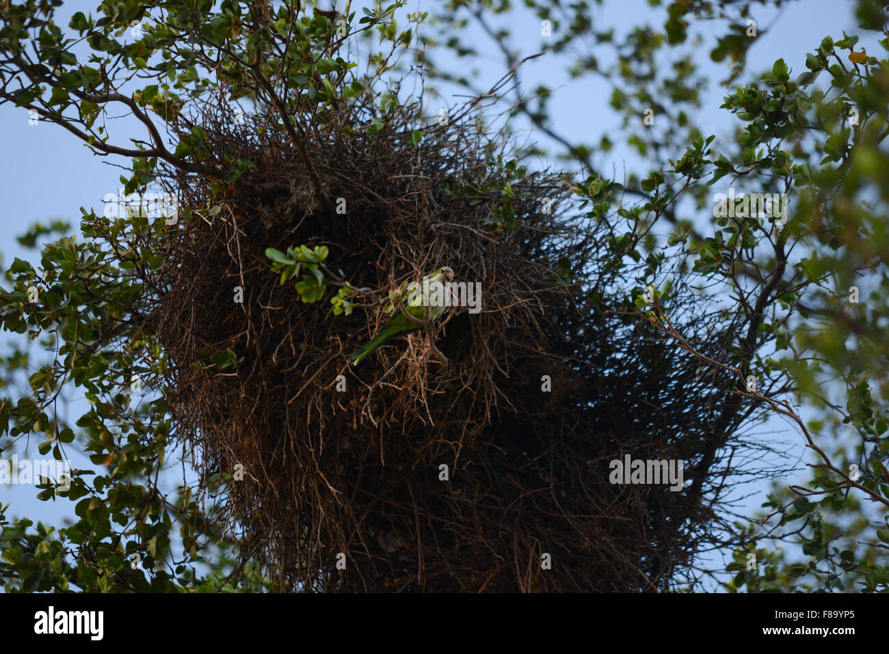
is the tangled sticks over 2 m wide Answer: No
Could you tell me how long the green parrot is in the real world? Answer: About 0.25 m
